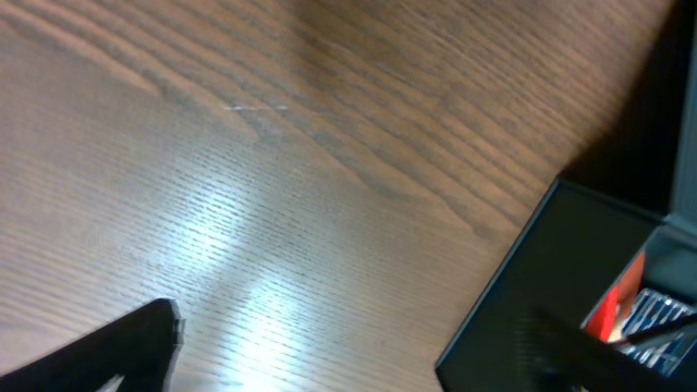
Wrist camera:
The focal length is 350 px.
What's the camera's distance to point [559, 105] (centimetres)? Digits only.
23.4
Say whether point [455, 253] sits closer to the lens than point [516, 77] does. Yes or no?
no
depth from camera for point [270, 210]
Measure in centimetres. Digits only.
23.3
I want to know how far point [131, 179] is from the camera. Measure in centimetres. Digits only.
21.7
